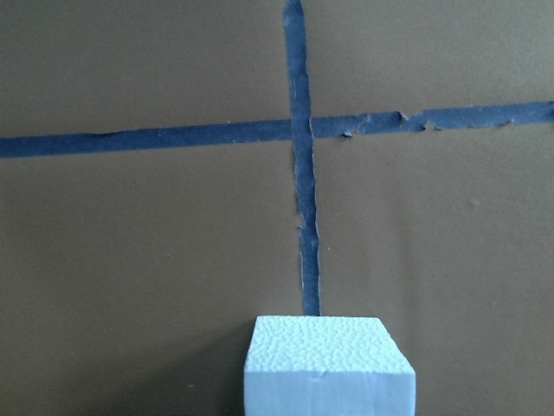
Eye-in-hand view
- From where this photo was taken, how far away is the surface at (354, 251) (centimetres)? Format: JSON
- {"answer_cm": 19.5}
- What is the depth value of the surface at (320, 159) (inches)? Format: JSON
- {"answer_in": 7.6}
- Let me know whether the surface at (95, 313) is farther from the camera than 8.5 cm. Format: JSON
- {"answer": true}
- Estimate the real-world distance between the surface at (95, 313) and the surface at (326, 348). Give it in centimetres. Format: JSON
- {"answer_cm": 11.8}
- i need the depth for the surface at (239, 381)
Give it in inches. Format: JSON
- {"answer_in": 7.9}
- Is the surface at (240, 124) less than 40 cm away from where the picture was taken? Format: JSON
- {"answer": true}
